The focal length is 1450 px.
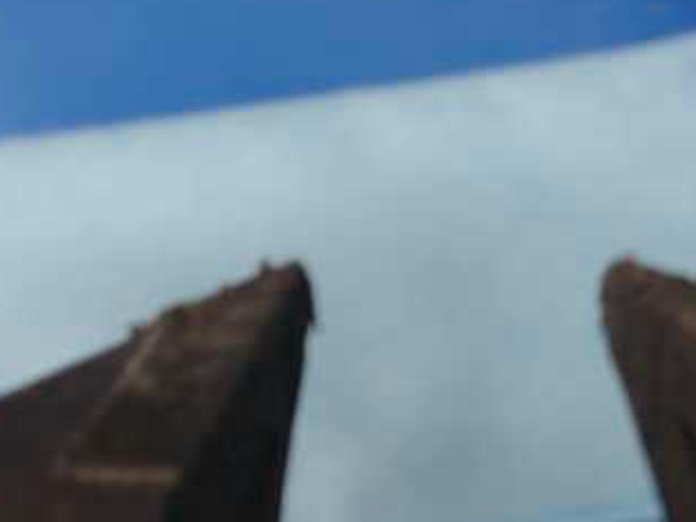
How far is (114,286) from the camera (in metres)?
0.369

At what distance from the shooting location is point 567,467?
33.6 cm

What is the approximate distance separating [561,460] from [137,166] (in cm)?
14.0

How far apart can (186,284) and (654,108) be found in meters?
0.137

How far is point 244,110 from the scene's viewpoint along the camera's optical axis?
0.404 meters

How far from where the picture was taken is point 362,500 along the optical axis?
334 millimetres

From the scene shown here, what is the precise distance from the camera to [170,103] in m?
0.416

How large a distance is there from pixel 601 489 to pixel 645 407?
19.7cm

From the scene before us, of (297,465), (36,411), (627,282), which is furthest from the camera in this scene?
(297,465)

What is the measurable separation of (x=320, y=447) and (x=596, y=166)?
0.111 metres

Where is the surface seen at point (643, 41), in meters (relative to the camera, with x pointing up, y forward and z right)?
(0.063, 0.417, 0.085)

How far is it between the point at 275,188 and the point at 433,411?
79 mm

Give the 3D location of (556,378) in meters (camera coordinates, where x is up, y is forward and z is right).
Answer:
(-0.028, 0.351, 0.050)

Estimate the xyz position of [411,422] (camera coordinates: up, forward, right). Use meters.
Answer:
(-0.039, 0.346, 0.015)

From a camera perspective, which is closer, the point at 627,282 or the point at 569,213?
the point at 627,282

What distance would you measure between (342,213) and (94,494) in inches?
11.81

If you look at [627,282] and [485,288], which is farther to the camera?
[485,288]

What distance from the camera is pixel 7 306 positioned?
1.200 feet

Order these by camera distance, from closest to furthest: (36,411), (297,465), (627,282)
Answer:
1. (36,411)
2. (627,282)
3. (297,465)

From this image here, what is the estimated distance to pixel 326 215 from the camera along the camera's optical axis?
1.258ft

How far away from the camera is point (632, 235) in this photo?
0.374 metres

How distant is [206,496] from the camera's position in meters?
0.091
